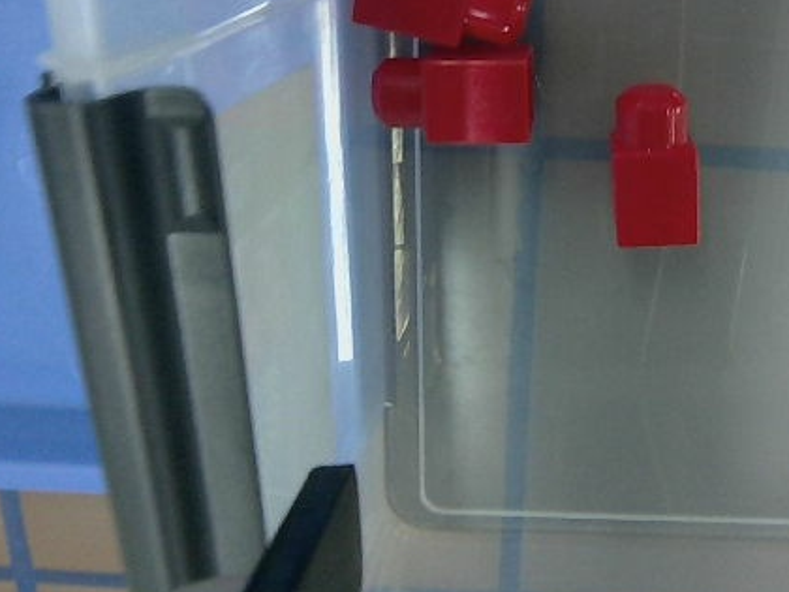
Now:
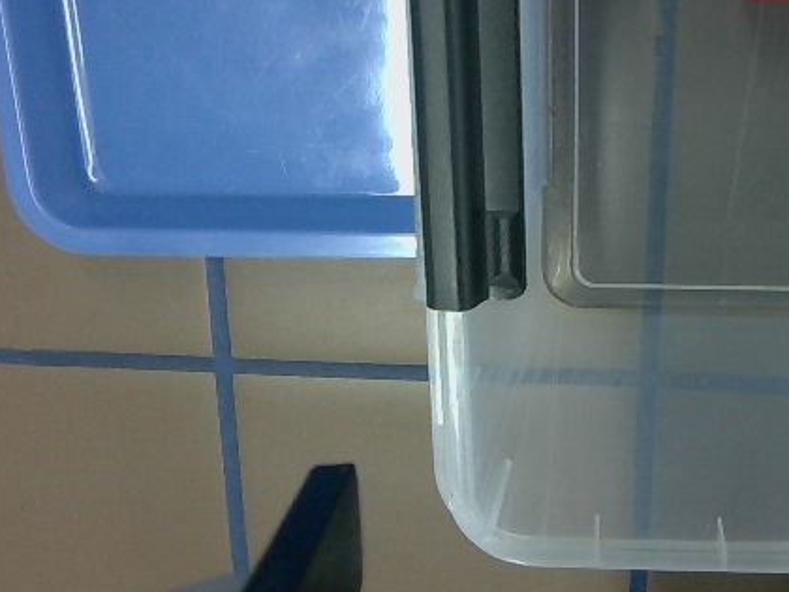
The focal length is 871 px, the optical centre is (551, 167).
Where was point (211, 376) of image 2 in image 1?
[12, 584]
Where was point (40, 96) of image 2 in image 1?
out of view
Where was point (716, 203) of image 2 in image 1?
[583, 430]
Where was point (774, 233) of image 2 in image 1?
[648, 462]
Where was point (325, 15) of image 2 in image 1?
hidden
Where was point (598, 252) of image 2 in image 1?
[447, 478]
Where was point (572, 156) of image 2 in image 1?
[416, 376]
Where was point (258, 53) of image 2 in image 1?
[41, 252]
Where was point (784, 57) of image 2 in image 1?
[662, 279]
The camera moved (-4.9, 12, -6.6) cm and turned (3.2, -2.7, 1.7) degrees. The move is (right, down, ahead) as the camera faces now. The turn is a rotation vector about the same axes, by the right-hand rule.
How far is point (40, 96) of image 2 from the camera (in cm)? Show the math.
Same point in image 1: out of view, so can't triangulate
Depth by eye ≈ 43.5 cm
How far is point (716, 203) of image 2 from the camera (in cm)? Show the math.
Same point in image 1: (583, 430)
Lens distortion: small
Corrected for the turn = (583, 430) rotated by (-3.2, 2.7, -1.7) degrees = (634, 483)
Shift in y = 483 - 203 = 280 px
Pixels from centre = 483 - 167 = 316 px
Depth = (focal length * move down - pixels from centre * move ahead) / shift = (871 * 12 - 316 * (-6.6)) / 280 = (10452 - (-2085.6)) / 280 = 12537.6 / 280 = 44.8 cm
